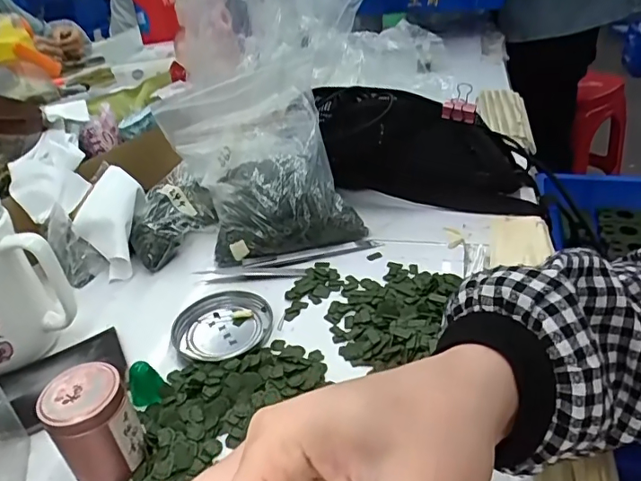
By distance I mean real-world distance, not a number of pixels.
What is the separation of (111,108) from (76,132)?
8.1 centimetres

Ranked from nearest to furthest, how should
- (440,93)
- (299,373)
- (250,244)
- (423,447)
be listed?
1. (423,447)
2. (299,373)
3. (250,244)
4. (440,93)

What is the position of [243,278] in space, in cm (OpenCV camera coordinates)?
(-7.0, 3.5, 46.4)

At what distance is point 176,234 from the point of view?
1.622 feet

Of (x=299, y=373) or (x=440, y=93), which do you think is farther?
(x=440, y=93)

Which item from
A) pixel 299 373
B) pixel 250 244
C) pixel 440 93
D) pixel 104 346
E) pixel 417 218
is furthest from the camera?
pixel 440 93

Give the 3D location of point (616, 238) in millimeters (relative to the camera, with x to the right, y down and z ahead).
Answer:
(462, -4, 794)

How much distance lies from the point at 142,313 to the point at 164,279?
0.039m

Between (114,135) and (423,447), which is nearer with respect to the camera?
(423,447)

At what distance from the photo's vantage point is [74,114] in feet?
1.808

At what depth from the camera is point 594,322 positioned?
250mm

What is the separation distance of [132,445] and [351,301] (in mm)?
198

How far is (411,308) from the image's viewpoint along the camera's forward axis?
40.0 centimetres

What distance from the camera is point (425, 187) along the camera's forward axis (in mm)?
537

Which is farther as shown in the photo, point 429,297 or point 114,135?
point 114,135

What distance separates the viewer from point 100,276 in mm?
490

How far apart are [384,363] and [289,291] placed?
4.82 inches

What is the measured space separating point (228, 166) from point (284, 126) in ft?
0.228

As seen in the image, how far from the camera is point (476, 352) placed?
201 mm

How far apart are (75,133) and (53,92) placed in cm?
46.0

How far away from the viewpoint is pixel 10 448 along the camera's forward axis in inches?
12.94

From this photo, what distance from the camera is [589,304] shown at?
9.72 inches

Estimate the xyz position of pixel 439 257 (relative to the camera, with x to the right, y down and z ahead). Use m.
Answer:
(0.110, 0.016, 0.470)
